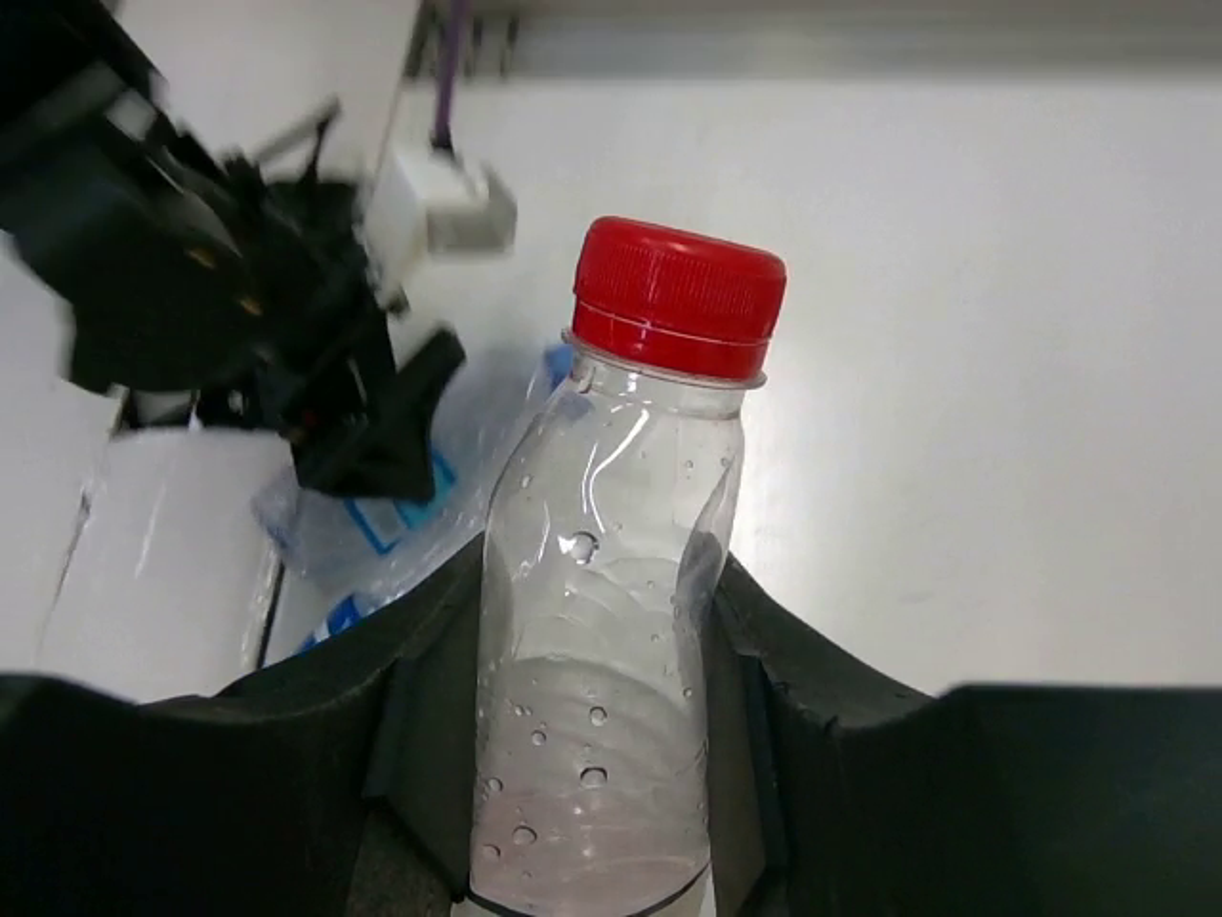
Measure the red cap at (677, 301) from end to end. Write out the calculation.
Real size: about 2.9 cm
Edge pixels: (576, 277), (773, 324)
Size in the image = sqrt((773 - 576)^2 + (324 - 277)^2) = 203 px
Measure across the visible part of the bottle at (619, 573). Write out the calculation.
Real size: about 3.5 cm
Edge pixels: (485, 556), (712, 586)
Size in the image = sqrt((712 - 485)^2 + (586 - 556)^2) = 229 px
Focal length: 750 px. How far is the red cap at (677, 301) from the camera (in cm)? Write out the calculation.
Distance = focal length * real size / size in the image = 750 * 2.9 / 203 = 10.7 cm
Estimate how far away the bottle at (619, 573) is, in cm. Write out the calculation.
Distance = focal length * real size / size in the image = 750 * 3.5 / 229 = 11.5 cm
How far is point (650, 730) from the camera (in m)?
0.108
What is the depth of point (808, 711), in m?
0.063
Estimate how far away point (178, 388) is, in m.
0.244
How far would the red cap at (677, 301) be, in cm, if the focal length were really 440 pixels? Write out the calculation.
Distance = focal length * real size / size in the image = 440 * 2.9 / 203 = 6.3 cm
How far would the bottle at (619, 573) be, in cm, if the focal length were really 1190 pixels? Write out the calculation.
Distance = focal length * real size / size in the image = 1190 * 3.5 / 229 = 18.2 cm
